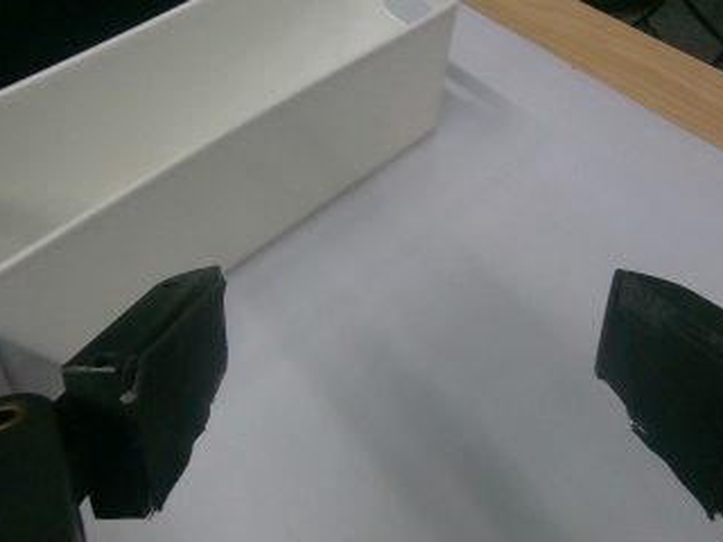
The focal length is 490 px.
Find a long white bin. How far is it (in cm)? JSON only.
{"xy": [125, 170], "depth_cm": 29.1}
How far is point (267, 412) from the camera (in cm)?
24.1
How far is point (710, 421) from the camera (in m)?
0.068
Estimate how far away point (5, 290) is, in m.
0.181
